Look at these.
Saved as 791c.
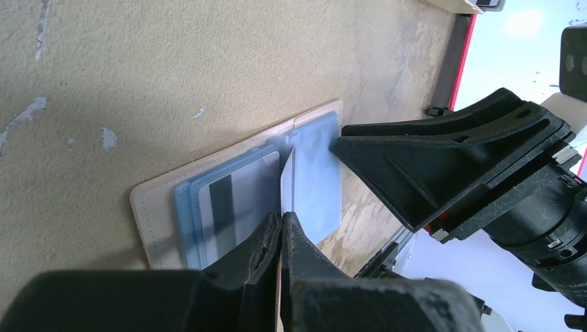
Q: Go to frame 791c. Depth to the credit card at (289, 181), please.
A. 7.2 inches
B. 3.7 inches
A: A
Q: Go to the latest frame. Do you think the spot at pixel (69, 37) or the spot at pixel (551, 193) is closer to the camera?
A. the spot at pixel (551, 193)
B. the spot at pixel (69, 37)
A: B
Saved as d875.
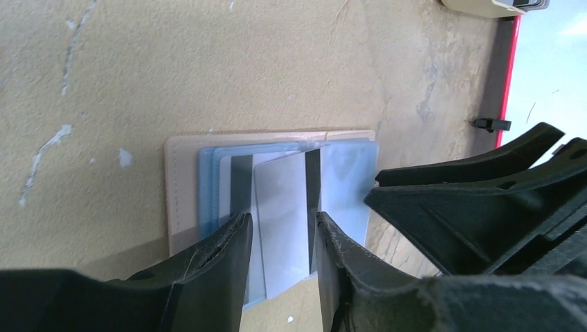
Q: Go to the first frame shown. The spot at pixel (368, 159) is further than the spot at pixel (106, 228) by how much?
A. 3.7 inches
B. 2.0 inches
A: A
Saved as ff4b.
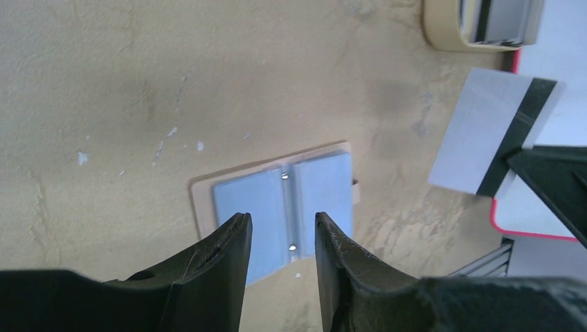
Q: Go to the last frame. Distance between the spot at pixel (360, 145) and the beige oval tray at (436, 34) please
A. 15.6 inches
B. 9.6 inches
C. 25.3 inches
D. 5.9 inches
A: D
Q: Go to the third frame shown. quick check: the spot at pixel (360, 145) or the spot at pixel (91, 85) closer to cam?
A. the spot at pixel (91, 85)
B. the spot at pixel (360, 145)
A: A
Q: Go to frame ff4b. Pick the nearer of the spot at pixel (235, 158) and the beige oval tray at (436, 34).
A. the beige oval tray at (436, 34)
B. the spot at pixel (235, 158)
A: B
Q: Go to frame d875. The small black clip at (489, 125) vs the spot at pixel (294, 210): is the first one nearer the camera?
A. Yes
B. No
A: B
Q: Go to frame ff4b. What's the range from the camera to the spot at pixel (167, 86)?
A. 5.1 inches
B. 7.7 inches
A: B
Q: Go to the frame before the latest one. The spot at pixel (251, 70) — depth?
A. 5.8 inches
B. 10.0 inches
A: A
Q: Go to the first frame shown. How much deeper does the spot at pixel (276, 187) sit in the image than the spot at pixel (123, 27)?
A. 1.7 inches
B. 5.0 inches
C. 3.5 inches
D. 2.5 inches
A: C
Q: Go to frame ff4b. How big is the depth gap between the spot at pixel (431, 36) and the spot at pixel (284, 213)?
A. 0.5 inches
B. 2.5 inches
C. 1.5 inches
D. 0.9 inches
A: B
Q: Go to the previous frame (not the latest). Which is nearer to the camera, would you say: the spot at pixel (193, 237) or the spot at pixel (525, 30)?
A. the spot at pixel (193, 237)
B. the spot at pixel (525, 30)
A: A
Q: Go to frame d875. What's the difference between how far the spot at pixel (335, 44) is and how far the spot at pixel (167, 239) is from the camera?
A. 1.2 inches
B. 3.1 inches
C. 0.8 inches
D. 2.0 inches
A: D
